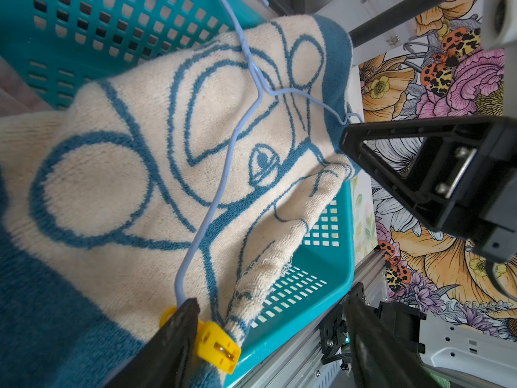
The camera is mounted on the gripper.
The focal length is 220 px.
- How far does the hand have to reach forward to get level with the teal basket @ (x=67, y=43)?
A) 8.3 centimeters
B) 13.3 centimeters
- B) 13.3 centimeters
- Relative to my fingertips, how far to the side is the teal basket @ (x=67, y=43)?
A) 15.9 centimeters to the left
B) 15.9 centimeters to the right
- A) 15.9 centimeters to the left
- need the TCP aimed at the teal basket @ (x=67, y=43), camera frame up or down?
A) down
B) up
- B) up
